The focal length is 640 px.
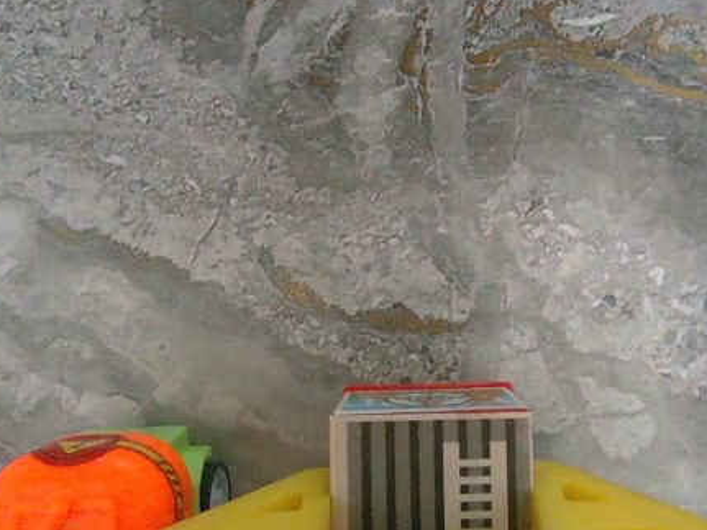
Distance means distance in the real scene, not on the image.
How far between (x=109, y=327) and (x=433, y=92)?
74 mm

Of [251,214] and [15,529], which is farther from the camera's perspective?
[251,214]

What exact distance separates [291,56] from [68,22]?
0.143 feet

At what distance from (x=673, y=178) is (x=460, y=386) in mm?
58

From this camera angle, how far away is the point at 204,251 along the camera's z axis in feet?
0.40

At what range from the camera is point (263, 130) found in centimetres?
12.3

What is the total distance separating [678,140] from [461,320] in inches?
2.13

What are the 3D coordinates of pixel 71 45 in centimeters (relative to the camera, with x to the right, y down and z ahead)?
(-5.4, -4.2, 12.8)

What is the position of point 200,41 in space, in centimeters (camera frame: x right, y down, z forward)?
(-2.9, -4.3, 12.6)

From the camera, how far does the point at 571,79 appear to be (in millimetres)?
119

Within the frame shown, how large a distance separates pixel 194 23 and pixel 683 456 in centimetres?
12.3

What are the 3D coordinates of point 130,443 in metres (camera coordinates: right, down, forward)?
(-0.030, 0.025, 0.092)

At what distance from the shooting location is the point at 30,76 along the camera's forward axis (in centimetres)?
12.8

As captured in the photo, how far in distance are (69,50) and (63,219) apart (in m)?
0.03

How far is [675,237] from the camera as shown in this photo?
0.12 m

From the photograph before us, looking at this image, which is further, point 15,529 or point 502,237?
point 502,237

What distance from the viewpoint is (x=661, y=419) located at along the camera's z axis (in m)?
0.11

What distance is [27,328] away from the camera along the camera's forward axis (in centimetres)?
12.4

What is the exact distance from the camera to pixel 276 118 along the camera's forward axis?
0.12 m

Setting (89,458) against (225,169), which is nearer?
(89,458)

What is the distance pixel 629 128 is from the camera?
0.12 m
